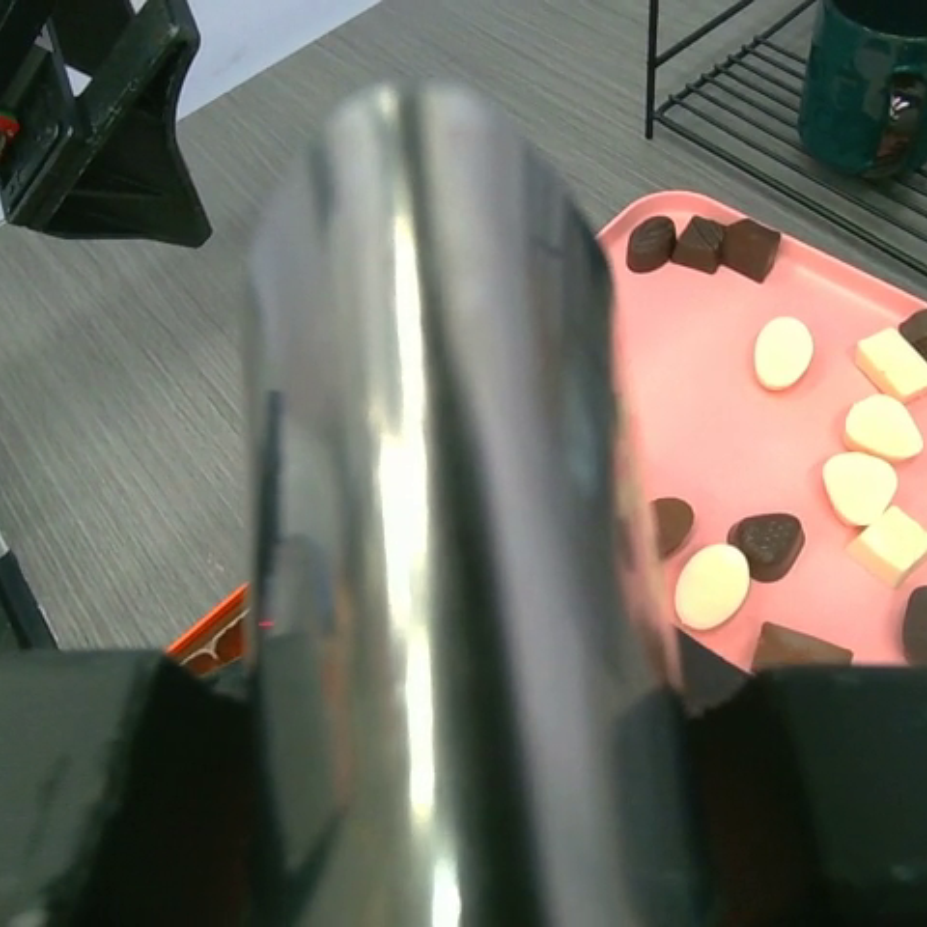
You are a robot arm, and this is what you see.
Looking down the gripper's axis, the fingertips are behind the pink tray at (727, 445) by 6.3 inches.
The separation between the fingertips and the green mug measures 13.8 inches.
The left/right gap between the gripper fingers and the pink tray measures 4.2 inches to the right.
